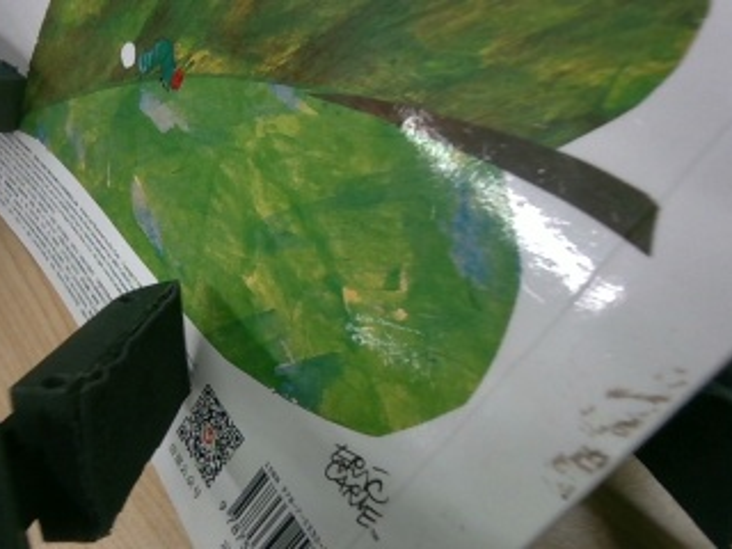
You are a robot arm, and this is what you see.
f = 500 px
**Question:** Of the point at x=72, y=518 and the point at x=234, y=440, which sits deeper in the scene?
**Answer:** The point at x=234, y=440

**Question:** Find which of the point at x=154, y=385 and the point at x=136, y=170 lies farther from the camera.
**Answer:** The point at x=136, y=170

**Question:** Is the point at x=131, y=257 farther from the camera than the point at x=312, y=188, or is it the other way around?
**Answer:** The point at x=131, y=257

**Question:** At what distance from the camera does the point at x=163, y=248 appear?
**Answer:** About 11.5 centimetres

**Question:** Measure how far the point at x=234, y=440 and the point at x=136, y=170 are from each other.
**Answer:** About 6.8 centimetres

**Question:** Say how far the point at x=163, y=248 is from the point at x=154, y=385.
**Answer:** About 4.9 centimetres

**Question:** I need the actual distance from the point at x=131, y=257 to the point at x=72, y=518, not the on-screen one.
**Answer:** About 7.5 centimetres

